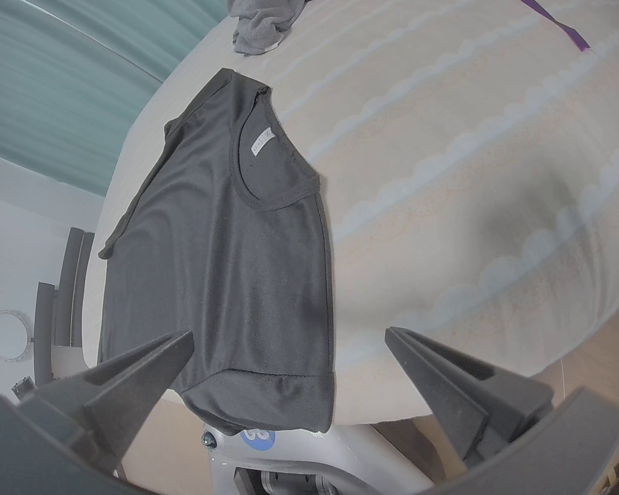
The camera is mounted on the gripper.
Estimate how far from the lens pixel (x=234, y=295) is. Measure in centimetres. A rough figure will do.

18

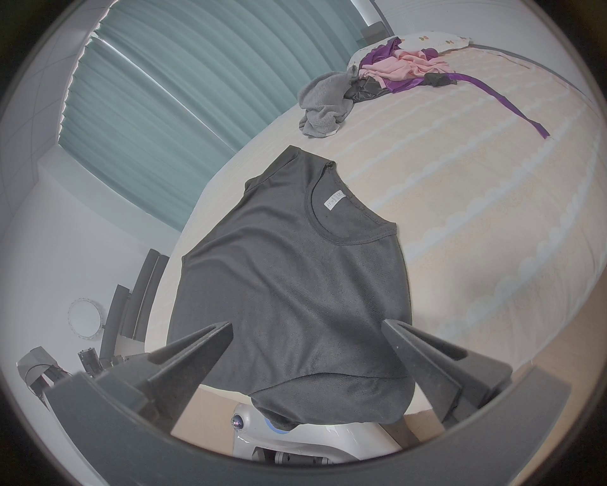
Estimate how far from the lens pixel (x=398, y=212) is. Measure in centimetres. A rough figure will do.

17

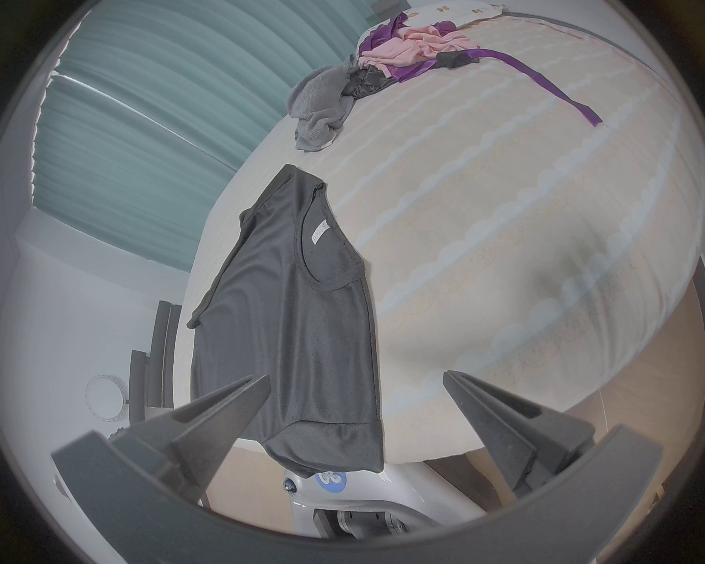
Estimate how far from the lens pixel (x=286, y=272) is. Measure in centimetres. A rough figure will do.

26

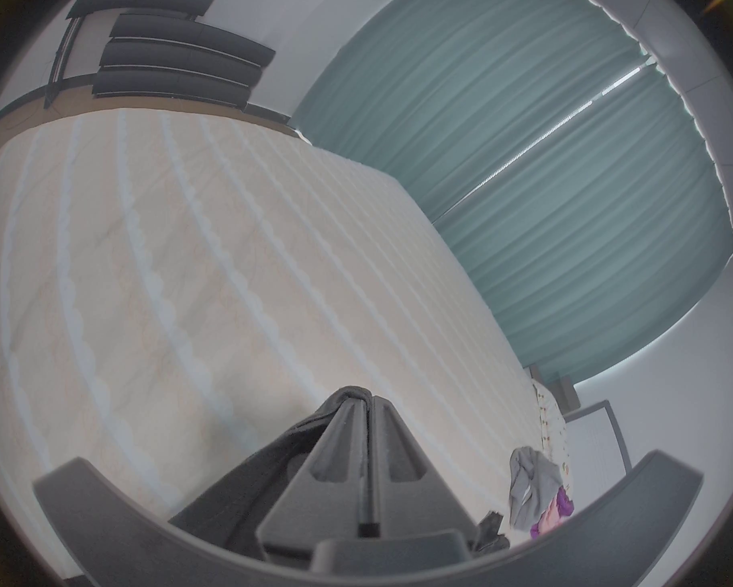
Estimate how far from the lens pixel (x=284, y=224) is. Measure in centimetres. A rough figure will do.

28

